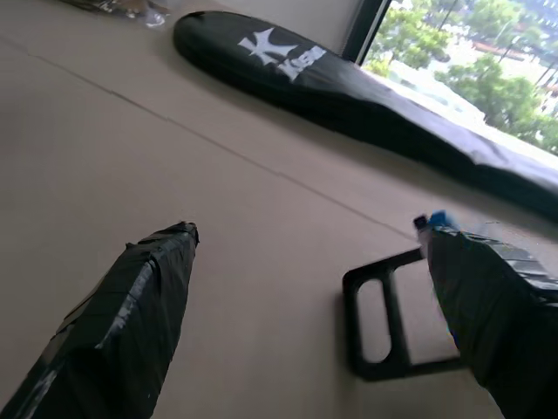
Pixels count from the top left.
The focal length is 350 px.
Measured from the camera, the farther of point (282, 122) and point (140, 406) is point (282, 122).
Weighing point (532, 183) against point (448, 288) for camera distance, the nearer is point (448, 288).
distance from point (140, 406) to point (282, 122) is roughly 36.0 centimeters
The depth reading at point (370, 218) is 32.3 centimeters.
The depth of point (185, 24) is 47.5 centimeters.
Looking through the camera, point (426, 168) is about 43.3 centimeters away.
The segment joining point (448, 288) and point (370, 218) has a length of 24.0 centimeters.
